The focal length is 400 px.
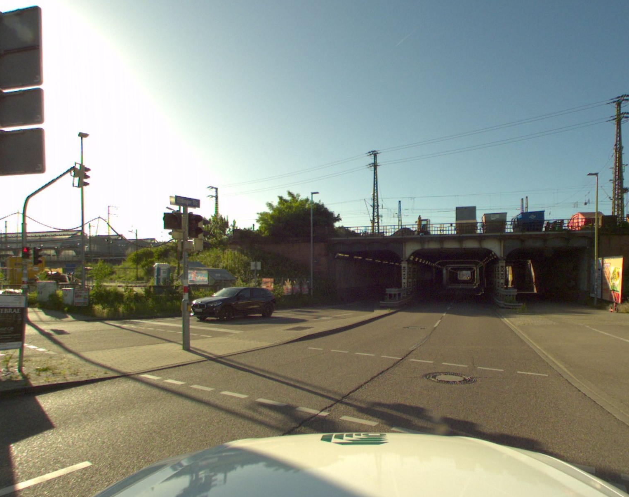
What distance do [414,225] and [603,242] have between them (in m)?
13.9

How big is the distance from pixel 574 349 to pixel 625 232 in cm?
2429

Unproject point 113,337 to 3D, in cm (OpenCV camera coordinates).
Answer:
(-590, 264, 1223)

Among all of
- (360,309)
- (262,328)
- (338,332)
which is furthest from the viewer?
(360,309)

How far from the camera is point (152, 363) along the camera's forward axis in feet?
25.8

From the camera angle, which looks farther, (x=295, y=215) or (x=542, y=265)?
(x=542, y=265)

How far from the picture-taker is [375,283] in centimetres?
5001

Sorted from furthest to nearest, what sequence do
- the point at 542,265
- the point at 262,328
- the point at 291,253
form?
the point at 542,265, the point at 291,253, the point at 262,328

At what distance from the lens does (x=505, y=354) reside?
339 inches

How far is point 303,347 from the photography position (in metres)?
9.81

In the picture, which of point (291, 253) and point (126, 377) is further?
point (291, 253)

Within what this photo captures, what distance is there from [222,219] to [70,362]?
174 ft

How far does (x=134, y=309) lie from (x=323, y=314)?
9.48m

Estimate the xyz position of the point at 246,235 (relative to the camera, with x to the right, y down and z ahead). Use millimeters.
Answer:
(-6255, -1127, 38474)

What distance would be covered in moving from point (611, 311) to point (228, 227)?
48.8 m

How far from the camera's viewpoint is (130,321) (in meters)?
18.9

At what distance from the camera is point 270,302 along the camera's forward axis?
20438 mm

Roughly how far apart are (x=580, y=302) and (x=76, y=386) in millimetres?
32799

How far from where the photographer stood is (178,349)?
9.48 m

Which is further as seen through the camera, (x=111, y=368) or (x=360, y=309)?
(x=360, y=309)

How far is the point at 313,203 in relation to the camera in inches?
1514

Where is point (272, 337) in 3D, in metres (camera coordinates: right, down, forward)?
(-1.17, 2.52, 11.42)

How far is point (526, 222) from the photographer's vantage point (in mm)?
30936
